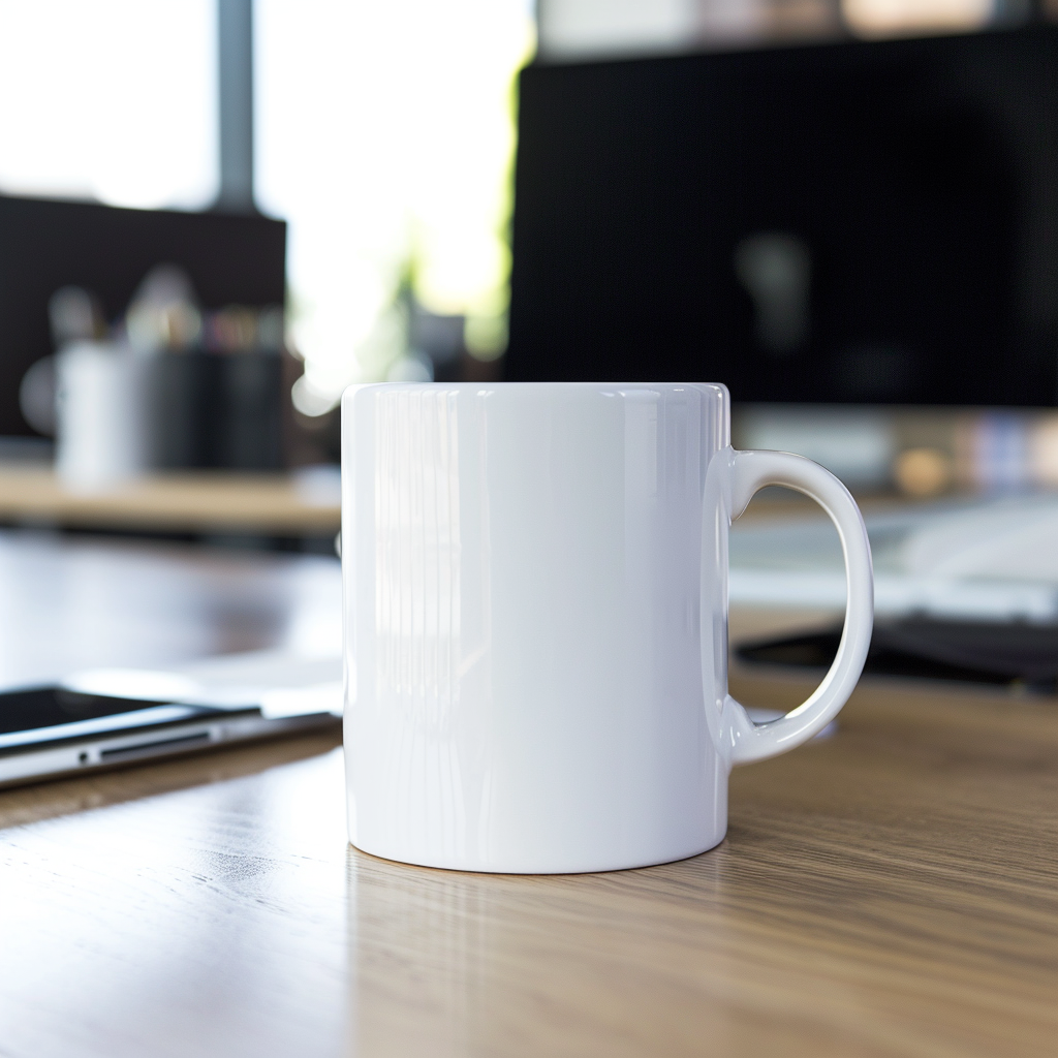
Prompt: I need the width of the mug handle at (856, 605).
Response: About 3.1 cm

Prompt: What is the longest dimension of the mug handle at (856, 605)?
Response: About 6.0 cm

